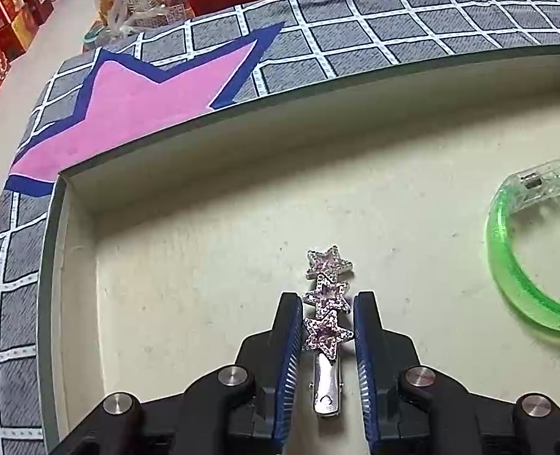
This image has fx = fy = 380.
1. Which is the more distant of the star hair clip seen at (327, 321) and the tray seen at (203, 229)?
the tray
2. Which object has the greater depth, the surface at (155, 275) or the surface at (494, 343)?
the surface at (155, 275)
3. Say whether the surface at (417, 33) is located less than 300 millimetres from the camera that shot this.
yes
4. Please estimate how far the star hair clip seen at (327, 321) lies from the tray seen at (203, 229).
69 millimetres
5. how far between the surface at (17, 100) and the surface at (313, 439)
1930 millimetres
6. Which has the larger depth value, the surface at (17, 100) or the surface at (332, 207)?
the surface at (17, 100)
